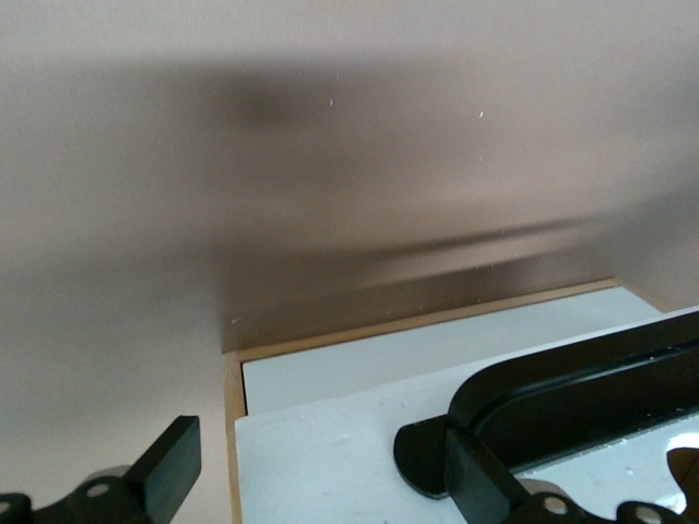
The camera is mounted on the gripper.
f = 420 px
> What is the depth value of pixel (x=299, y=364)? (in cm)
about 29.3 cm
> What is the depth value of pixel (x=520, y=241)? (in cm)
about 32.2 cm
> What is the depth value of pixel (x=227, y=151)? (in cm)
about 21.7 cm
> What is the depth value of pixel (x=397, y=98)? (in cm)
about 23.0 cm
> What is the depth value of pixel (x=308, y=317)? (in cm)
about 29.8 cm
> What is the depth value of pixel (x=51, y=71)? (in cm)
about 17.6 cm
